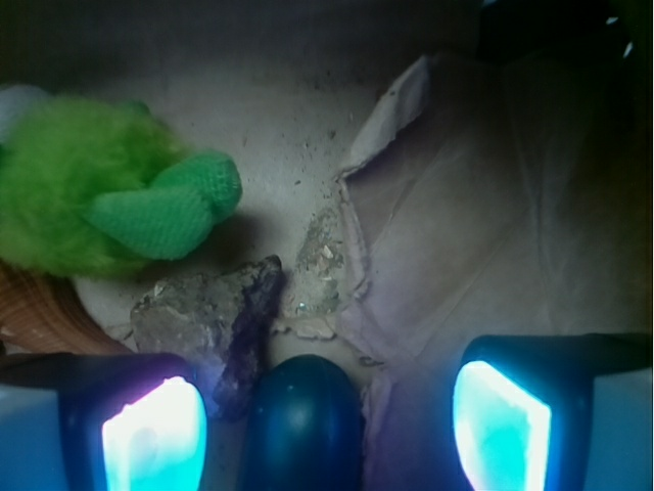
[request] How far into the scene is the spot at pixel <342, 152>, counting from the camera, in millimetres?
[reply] approximately 93 millimeters
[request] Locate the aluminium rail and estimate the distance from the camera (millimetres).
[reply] no aluminium rail in view
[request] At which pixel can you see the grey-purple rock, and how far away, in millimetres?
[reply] <208, 323>, 66 millimeters
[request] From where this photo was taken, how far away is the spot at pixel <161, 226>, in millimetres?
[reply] approximately 60 millimeters
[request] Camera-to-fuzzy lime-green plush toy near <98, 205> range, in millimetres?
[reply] approximately 59 millimeters
